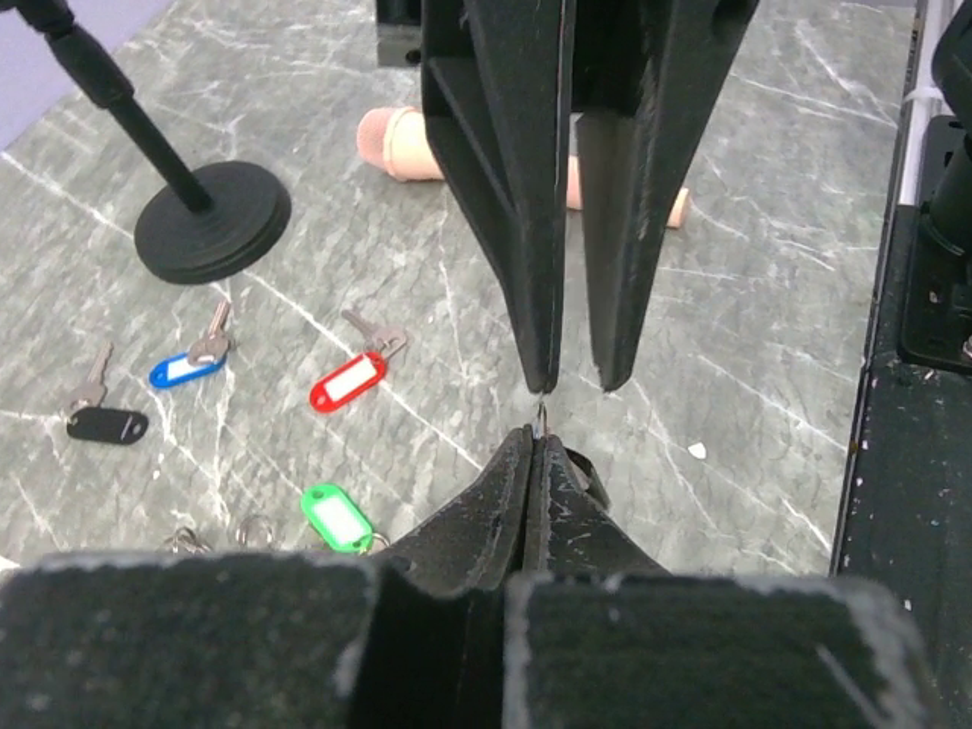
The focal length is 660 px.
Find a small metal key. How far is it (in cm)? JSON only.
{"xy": [210, 348], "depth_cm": 41.0}
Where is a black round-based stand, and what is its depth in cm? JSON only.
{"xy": [198, 246], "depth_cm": 44.7}
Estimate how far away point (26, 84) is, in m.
0.570
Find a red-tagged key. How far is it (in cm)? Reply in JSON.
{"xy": [359, 375], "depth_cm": 38.9}
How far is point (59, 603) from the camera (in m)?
0.032
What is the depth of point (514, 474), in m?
0.114
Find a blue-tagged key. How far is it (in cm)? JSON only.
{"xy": [175, 371], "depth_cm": 40.8}
